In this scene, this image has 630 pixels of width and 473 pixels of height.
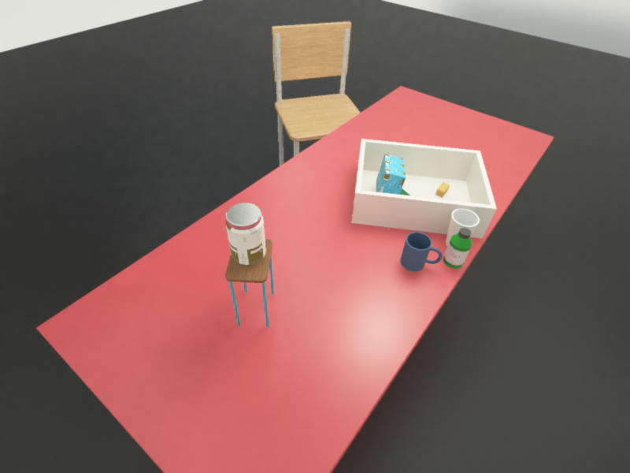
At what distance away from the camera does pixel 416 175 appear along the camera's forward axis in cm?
140.1

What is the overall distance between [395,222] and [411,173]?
0.29m

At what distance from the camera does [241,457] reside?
0.75m

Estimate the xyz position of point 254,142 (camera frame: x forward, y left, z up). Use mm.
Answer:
(2763, 427, 668)

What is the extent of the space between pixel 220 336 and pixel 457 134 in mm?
1261

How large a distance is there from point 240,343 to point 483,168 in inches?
36.00

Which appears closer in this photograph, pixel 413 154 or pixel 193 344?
pixel 193 344

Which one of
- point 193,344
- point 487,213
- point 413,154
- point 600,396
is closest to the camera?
point 193,344

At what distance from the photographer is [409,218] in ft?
3.85

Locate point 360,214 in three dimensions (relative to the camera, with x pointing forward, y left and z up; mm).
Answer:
(1192, -139, 66)

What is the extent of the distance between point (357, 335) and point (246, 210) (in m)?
0.41

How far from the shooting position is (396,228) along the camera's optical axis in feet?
3.97

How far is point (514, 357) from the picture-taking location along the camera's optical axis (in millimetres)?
1644

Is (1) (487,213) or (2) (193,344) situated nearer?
(2) (193,344)

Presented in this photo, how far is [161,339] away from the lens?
91.7 cm

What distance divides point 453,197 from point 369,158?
12.50 inches

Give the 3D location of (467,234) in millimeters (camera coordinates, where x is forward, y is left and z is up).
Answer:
(1028, -402, 5)

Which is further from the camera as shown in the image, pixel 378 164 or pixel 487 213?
pixel 378 164

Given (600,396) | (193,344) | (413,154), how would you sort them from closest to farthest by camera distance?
1. (193,344)
2. (413,154)
3. (600,396)

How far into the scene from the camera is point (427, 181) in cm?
137.9

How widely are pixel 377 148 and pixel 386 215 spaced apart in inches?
11.55

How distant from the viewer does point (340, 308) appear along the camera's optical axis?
993mm

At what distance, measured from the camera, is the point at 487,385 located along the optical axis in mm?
1555
